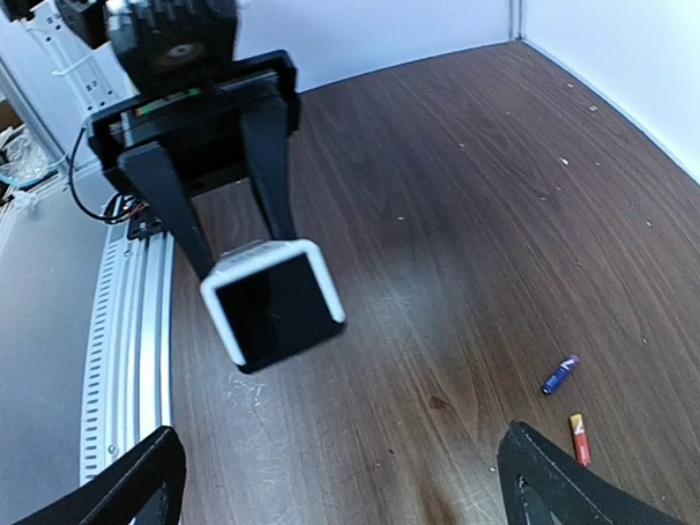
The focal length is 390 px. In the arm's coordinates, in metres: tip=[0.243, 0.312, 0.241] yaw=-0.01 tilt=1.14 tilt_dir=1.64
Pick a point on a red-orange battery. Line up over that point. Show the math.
Red-orange battery: pixel (578, 423)
Where the gripper would land: (395, 501)
Error right in the image ~ 0.156 m
Error up in the image ~ 0.037 m
Image right, in the arm's axes = (cos(yaw), sin(yaw)) = (cos(-0.01), sin(-0.01)) = (1.000, -0.010)
Image up, in the arm's axes = (-sin(yaw), cos(yaw)) = (0.010, 1.000)
Move = error right * image right + error up * image up = 0.156 * (1.000, -0.010) + 0.037 * (0.010, 1.000) = (0.156, 0.035) m
New position = tip + move = (0.243, 0.312) + (0.156, 0.035) = (0.399, 0.347) m
Distance to move = sqrt(0.156**2 + 0.035**2) = 0.160 m
Already lined up (within 0.02 m)? 0.160 >= 0.02, so no
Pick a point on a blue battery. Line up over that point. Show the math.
Blue battery: pixel (570, 363)
Where the gripper would land: (395, 501)
Error right in the image ~ 0.162 m
Error up in the image ~ 0.091 m
Image right, in the arm's axes = (cos(yaw), sin(yaw)) = (cos(-0.01), sin(-0.01)) = (1.000, -0.010)
Image up, in the arm's axes = (-sin(yaw), cos(yaw)) = (0.010, 1.000)
Move = error right * image right + error up * image up = 0.162 * (1.000, -0.010) + 0.091 * (0.010, 1.000) = (0.163, 0.089) m
New position = tip + move = (0.243, 0.312) + (0.163, 0.089) = (0.406, 0.401) m
Distance to move = sqrt(0.163**2 + 0.089**2) = 0.186 m
Already lined up (within 0.02 m)? 0.186 >= 0.02, so no
